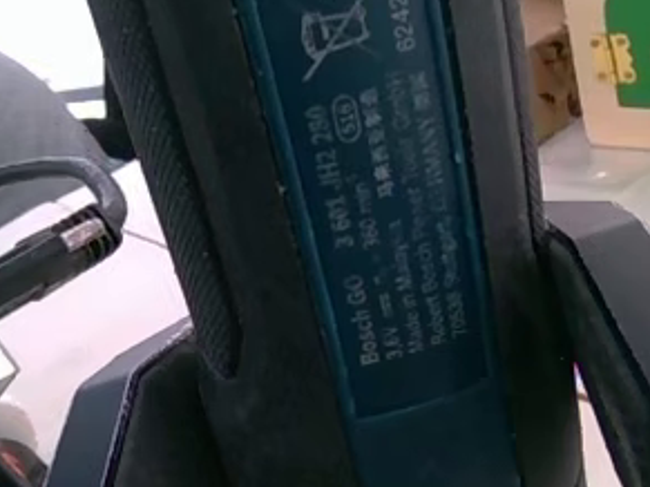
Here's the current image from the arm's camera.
Q1. Answer this for the image: pixel (613, 63) closer to the camera than pixel (253, 447)? (yes/no)
A1. No

Q2. Distance of pixel (273, 193) from camera < 80 mm? (yes/no)
A2. Yes

Q3. What's the camera's distance to pixel (608, 213)? No need to be exact. Answer in a sentence.
A3. From the look of it, pixel (608, 213) is 81 mm from the camera.

Q4. Any idea how far pixel (608, 213) is from pixel (273, 193)? No need to be exact. Answer in a sentence.
A4. Taking depth into account, pixel (608, 213) and pixel (273, 193) are 34 mm apart.

Q5. Check: pixel (269, 331) nearer than 200 mm to camera? (yes/no)
A5. Yes

Q6. What's the depth to pixel (552, 483)? No need to be exact. Tell me briefly.
A6. Pixel (552, 483) has a depth from the camera of 81 mm.

Q7. Camera-to-pixel (459, 405) range? No need to be exact. Tell me briefly.
A7. Along the camera's viewing axis, pixel (459, 405) is 73 mm out.

